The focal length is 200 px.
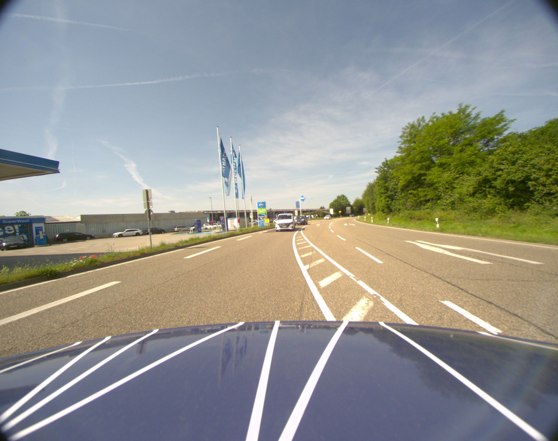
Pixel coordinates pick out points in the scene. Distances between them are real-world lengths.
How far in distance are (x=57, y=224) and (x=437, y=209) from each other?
55199 mm

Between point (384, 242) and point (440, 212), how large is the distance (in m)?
14.0

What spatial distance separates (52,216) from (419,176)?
65.8m

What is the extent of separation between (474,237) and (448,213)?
8928 mm

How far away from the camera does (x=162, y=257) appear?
30.1 ft

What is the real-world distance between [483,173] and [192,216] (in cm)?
5351

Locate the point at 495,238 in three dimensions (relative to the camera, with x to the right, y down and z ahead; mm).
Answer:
(11432, 967, 10773)

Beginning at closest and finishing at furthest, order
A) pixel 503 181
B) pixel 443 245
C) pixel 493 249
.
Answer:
1. pixel 493 249
2. pixel 443 245
3. pixel 503 181

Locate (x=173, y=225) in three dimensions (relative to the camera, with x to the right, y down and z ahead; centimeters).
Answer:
(-2559, 121, 4895)

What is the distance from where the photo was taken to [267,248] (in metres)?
10.9

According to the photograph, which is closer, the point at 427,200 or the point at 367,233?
the point at 367,233

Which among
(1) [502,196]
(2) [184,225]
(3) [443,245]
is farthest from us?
(2) [184,225]

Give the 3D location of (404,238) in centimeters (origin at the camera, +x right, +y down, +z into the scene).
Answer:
(818, 118, 1330)

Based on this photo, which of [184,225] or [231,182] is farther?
[184,225]

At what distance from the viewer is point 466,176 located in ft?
61.4

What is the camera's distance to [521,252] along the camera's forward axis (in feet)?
25.8

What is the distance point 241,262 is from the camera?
25.1ft

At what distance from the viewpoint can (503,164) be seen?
1330 centimetres

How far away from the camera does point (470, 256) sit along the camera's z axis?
7668mm

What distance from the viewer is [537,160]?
12078 mm

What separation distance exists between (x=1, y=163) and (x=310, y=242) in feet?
52.0

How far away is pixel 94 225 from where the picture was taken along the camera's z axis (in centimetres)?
3720

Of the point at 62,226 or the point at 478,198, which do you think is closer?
the point at 478,198
